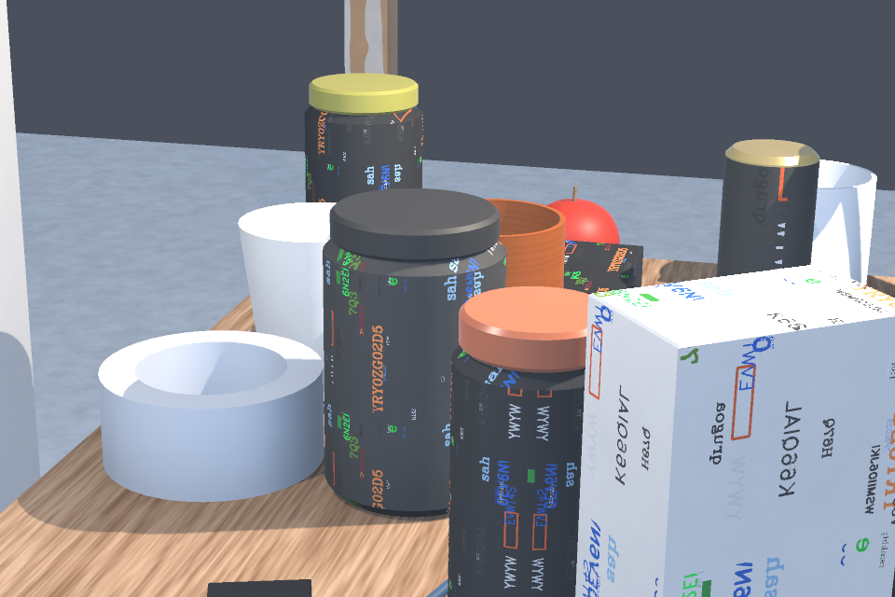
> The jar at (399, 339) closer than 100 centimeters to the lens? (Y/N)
Y
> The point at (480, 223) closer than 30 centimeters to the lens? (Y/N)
N
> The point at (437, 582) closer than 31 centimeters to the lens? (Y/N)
N
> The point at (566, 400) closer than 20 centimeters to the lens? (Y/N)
N
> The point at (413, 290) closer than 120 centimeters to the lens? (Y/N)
Y
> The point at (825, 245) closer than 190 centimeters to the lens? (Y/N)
Y
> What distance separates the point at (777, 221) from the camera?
89.4 centimeters, roughly.
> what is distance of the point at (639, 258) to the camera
About 100.3 centimeters.
